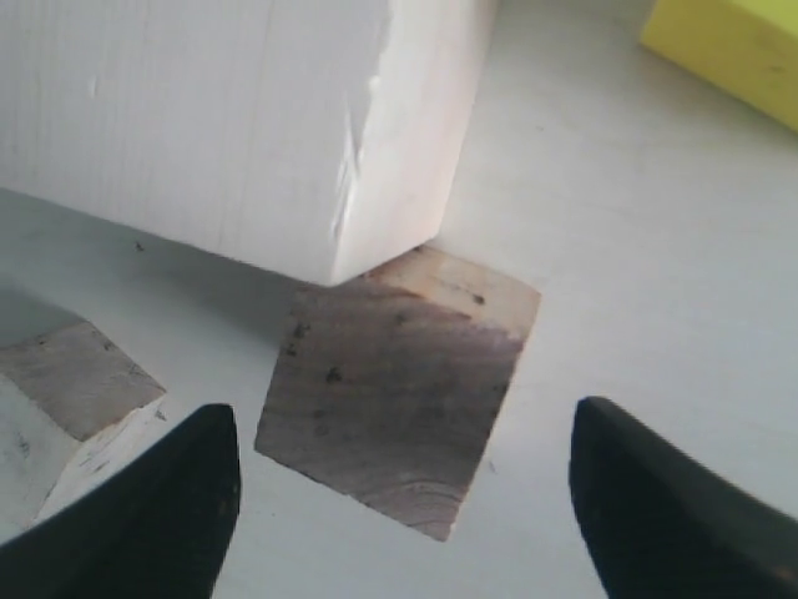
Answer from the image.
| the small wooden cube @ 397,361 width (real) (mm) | 47 |
